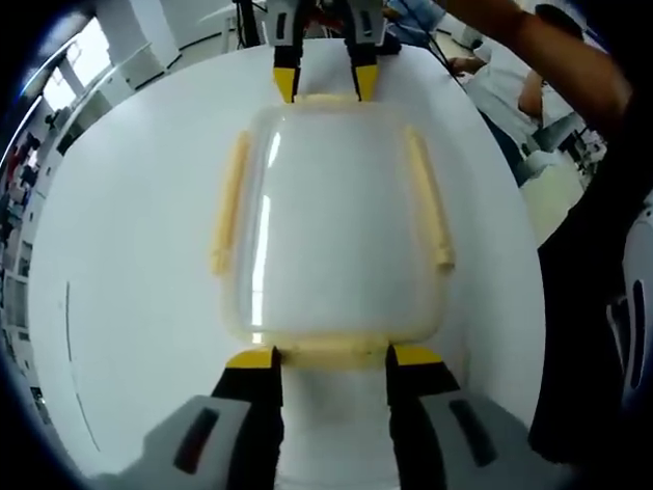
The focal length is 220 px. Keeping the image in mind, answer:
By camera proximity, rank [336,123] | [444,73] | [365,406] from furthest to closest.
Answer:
[444,73] > [336,123] > [365,406]

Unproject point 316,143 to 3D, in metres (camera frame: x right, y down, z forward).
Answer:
(-0.009, -0.083, 0.166)

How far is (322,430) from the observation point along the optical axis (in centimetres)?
10.1

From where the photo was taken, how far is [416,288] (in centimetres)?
12.8

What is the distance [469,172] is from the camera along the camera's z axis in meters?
0.16

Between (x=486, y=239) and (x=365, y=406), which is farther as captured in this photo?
(x=486, y=239)

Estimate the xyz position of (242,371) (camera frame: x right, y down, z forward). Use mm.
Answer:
(-36, 53, 77)

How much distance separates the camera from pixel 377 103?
0.609 feet

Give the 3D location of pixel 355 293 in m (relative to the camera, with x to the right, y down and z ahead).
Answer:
(0.017, 0.029, 0.129)

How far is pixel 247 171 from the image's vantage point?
0.520 feet

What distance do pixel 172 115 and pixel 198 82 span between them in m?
0.09

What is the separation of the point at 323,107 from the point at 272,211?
0.12 m

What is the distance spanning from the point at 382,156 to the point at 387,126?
41 mm

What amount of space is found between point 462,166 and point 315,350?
0.618 feet

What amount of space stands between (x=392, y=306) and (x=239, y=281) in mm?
98

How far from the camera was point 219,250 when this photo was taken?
0.432 feet

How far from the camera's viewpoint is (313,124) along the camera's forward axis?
175 millimetres

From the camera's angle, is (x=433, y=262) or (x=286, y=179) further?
(x=286, y=179)

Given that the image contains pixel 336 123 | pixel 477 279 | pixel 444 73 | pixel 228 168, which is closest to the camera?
pixel 477 279

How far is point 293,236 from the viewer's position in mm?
141

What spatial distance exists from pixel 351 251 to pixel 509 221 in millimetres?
147

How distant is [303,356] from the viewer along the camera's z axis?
0.11 m

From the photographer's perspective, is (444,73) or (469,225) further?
(444,73)
